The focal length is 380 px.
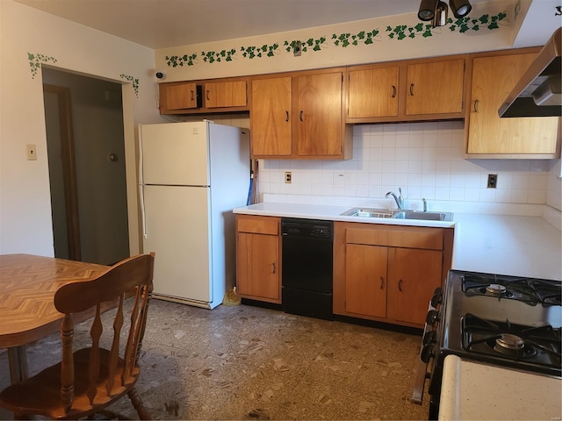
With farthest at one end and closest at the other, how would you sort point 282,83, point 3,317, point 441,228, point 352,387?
point 282,83 > point 441,228 > point 352,387 > point 3,317

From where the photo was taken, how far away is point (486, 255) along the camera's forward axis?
167cm

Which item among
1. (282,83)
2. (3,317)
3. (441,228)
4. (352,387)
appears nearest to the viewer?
(3,317)

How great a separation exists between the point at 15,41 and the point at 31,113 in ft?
1.59

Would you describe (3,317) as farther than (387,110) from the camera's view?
No

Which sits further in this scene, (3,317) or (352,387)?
(352,387)

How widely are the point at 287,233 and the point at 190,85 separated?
1738mm

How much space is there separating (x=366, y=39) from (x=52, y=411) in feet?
9.78

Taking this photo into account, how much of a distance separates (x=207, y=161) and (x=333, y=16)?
4.91 ft

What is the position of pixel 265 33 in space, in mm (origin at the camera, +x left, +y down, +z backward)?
(133, -1527, -3287)

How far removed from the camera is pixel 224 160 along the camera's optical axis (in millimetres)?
3371

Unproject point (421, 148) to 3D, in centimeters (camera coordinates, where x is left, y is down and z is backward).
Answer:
(-115, -50, -310)

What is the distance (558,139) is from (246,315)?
102 inches

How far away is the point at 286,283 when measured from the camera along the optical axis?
3182 millimetres

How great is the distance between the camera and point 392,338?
2.76 metres

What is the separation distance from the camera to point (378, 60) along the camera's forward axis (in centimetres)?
291

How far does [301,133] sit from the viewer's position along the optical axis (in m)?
3.22

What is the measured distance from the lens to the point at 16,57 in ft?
8.66

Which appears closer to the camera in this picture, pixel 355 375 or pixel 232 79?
pixel 355 375

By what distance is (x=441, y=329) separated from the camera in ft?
3.43

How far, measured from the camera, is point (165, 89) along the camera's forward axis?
378cm

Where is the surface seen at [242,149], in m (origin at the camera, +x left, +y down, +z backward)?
(0.37, -0.58, -3.64)

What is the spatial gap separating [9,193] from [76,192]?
1.72 m
